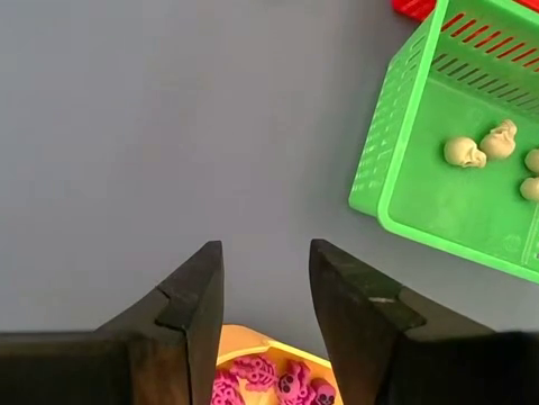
For the shortest reach from an image edge to the cream skull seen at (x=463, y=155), should the arm enter from the left or right edge? Right
To tow the cream skull toward the nearer side edge of the picture, do you pull it left? No
